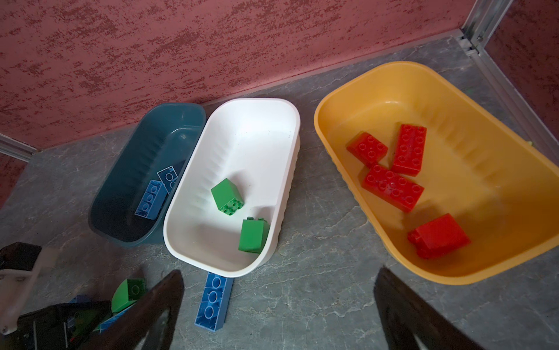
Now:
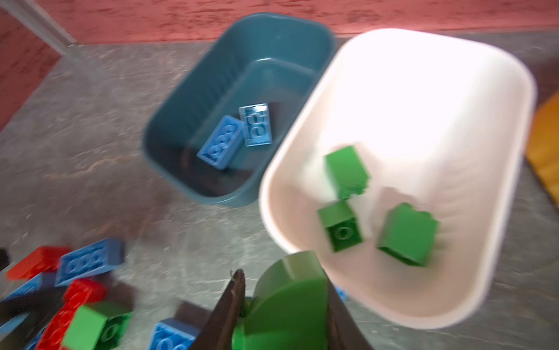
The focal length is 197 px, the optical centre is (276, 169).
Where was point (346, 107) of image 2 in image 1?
[232, 149]
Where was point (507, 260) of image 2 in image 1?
[323, 221]
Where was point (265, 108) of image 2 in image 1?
[173, 168]
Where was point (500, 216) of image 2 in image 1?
[278, 201]
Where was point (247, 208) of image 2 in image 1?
hidden
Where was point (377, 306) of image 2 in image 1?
[221, 272]
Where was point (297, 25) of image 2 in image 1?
[185, 107]
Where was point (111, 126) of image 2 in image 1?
[73, 211]
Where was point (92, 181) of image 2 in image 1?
[63, 259]
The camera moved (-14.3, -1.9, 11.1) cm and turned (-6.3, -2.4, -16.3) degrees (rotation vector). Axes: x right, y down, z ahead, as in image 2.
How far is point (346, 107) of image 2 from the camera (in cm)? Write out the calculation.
Match in image 1: (232, 149)
Lens distortion: small
Corrected for the turn = (232, 149) rotated by (6.3, 2.4, 16.3) degrees = (250, 117)
Disparity in x = 250 − 346 = -96 px
Pixels from centre = 250 − 276 = -26 px
Depth = (focal length × move right − pixels from centre × move ahead) ÷ disparity = (197 × (-14.3) − (-26) × 11.1) ÷ (-96) = (-2817.1 − (-288.6)) ÷ (-96) = -2528.5 ÷ (-96) = 26.3 cm
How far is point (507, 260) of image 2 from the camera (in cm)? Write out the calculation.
Match in image 1: (323, 221)
Lens distortion: small
Corrected for the turn = (323, 221) rotated by (6.3, 2.4, 16.3) degrees = (317, 211)
Disparity in x = 317 − 507 = -190 px
Pixels from centre = 317 − 276 = 41 px
Depth = (focal length × move right − pixels from centre × move ahead) ÷ disparity = (197 × (-14.3) − 41 × 11.1) ÷ (-190) = (-2817.1 − 455.1) ÷ (-190) = -3272.2 ÷ (-190) = 17.2 cm
